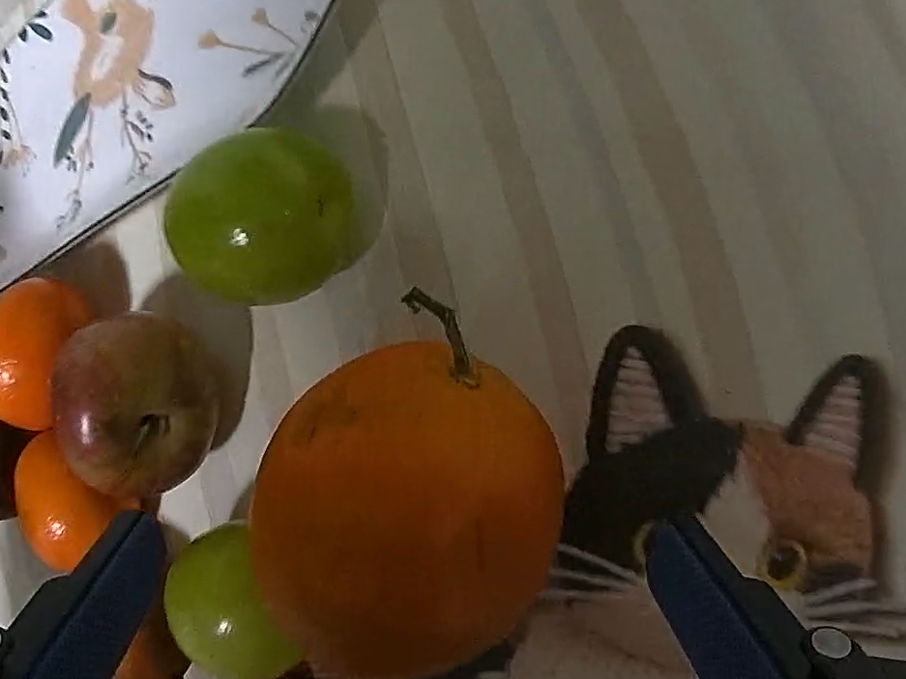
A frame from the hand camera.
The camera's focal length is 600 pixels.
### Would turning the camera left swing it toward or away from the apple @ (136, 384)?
toward

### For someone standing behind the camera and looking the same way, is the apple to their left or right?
left

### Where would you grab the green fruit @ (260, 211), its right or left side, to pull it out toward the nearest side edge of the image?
left

